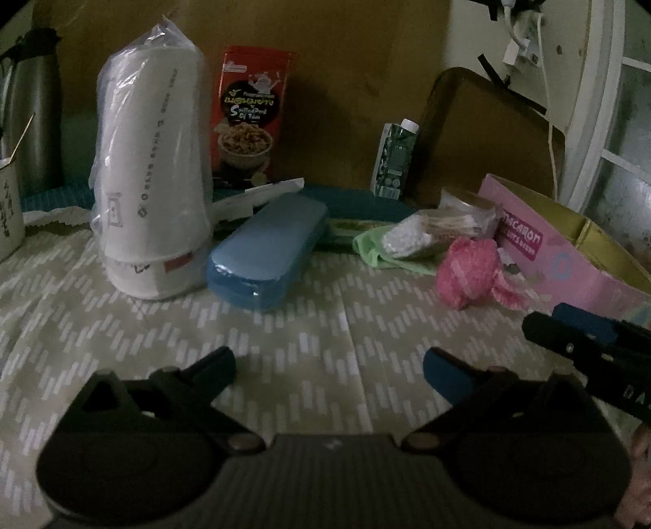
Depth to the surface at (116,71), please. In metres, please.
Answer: Approx. 0.100 m.
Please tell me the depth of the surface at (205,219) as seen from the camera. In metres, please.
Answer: Approx. 0.179 m.
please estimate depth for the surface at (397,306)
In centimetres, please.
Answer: Approx. 21.4 cm.
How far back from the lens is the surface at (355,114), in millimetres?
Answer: Approx. 431 mm.
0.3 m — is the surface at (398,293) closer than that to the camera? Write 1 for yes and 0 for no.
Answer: 1
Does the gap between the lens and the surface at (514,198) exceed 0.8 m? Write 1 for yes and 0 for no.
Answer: 0
